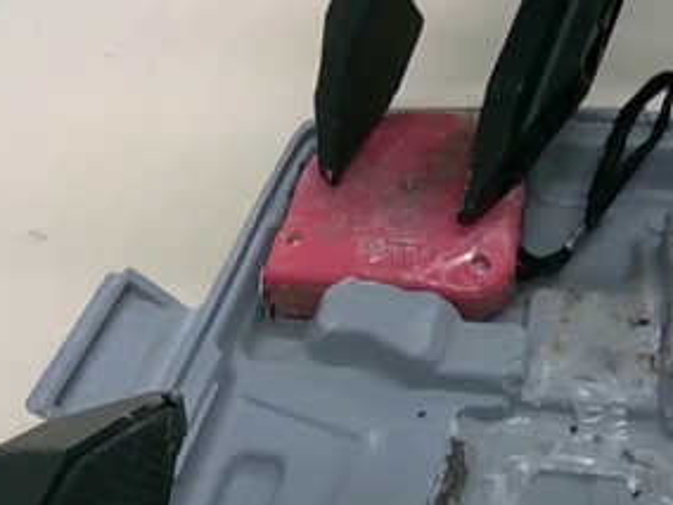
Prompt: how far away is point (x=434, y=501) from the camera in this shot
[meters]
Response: 0.175 m.

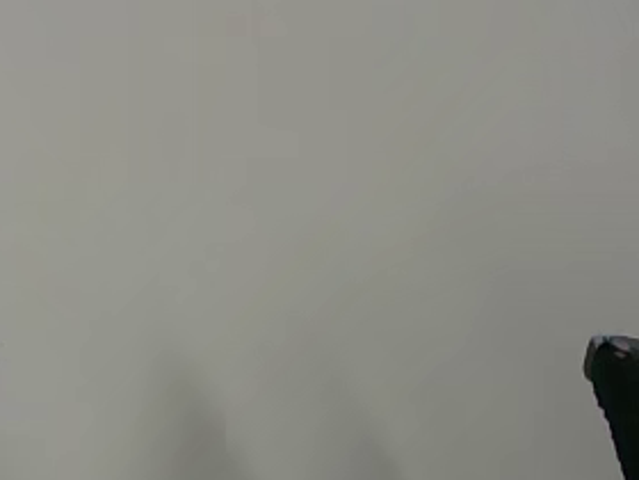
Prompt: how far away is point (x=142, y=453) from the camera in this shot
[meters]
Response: 0.151 m.

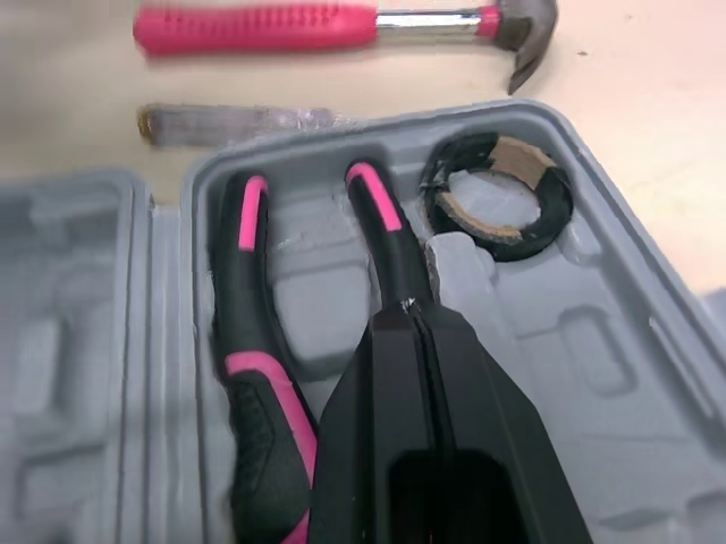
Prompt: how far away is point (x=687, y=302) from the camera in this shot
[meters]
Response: 0.110 m.

